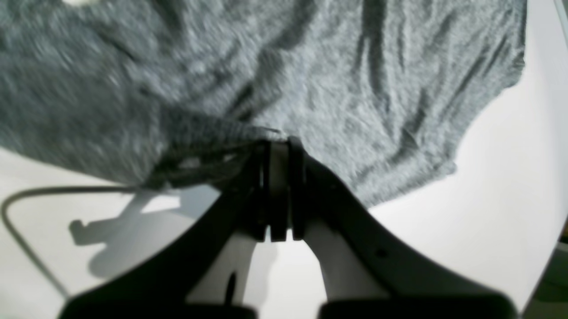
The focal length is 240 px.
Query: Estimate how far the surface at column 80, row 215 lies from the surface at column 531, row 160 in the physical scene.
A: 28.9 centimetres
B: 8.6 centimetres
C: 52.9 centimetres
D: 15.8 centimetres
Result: C
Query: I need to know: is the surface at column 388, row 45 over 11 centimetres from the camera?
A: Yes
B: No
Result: A
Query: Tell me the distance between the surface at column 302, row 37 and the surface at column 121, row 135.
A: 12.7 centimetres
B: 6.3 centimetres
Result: A
